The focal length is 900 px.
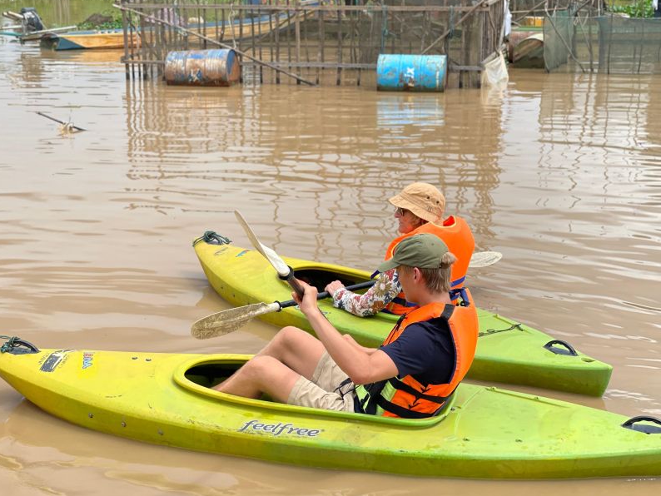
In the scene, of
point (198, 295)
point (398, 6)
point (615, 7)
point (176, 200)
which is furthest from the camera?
point (615, 7)

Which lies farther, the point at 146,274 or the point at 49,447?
the point at 146,274

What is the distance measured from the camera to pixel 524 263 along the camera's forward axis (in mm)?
7149

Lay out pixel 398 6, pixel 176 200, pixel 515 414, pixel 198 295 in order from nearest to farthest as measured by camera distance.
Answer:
pixel 515 414 < pixel 198 295 < pixel 176 200 < pixel 398 6

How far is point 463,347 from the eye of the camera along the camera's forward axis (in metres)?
3.79

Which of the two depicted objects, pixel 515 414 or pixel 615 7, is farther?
pixel 615 7

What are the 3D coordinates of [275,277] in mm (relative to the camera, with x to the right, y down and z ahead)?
(-386, 206, 6247)

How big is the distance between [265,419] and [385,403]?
0.57m

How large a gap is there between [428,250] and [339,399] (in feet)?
3.08

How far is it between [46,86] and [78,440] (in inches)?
574

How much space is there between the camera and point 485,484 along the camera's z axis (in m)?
3.99

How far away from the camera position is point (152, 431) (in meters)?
4.29

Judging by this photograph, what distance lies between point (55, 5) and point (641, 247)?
36657 mm

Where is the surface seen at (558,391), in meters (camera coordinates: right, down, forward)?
(1.26, 0.79, 4.96)

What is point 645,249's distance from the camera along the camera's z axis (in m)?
7.38

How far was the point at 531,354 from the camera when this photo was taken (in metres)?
5.04

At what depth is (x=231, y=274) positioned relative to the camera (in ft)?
21.0

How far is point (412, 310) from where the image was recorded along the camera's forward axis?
12.6ft

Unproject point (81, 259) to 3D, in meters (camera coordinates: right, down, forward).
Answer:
(-1.97, 0.09, 7.07)

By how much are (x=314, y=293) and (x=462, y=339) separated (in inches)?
25.8

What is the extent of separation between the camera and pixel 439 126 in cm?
1325

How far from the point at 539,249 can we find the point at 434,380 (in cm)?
390

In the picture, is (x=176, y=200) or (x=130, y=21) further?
(x=130, y=21)
